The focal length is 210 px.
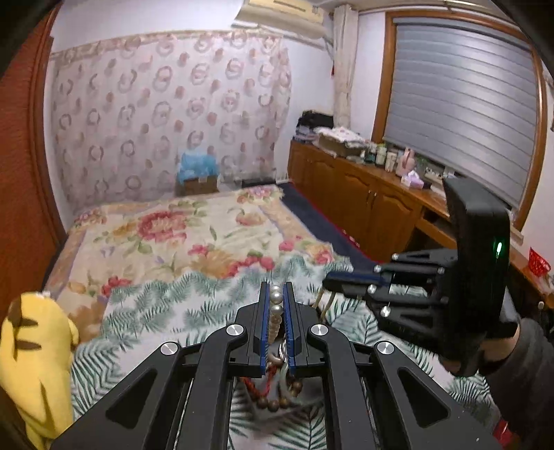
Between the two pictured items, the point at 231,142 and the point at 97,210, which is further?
the point at 231,142

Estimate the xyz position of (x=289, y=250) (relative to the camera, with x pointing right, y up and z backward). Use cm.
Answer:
(5.7, -6.4, -92.0)

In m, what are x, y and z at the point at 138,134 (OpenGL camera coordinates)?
(-1.180, 0.862, -1.383)

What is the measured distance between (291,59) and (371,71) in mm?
795

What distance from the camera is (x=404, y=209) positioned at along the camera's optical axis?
1191 millimetres

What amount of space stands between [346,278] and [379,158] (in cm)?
177.9

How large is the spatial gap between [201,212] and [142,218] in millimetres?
341

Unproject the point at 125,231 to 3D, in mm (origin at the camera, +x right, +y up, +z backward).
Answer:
(-768, 23, -882)

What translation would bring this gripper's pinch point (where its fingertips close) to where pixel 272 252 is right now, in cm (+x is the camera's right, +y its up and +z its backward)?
(-1.7, -3.5, -76.5)

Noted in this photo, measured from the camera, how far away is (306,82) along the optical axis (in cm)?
179.0

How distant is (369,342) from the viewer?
288 millimetres

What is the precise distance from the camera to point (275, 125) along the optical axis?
1.926 m

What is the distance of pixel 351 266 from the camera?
0.838m

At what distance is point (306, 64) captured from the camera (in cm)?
166.9

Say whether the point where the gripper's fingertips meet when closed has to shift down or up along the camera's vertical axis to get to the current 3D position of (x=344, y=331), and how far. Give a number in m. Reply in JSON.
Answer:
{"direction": "down", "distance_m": 0.119}

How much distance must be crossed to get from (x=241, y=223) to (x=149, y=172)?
1.213 m

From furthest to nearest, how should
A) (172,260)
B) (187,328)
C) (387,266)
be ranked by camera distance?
(172,260) > (187,328) > (387,266)

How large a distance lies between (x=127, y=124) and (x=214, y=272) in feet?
5.180

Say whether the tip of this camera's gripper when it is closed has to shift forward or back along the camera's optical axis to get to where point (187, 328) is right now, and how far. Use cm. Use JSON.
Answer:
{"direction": "forward", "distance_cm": 38.2}

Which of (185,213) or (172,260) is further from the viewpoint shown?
(185,213)

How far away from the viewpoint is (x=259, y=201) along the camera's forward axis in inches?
51.08

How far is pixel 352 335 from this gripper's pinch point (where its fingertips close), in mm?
243

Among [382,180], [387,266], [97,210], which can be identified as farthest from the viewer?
[382,180]

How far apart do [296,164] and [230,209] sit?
47.87 inches

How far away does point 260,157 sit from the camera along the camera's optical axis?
2.038 meters

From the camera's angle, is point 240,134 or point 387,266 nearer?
point 387,266

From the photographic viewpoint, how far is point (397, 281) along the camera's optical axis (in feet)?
0.564
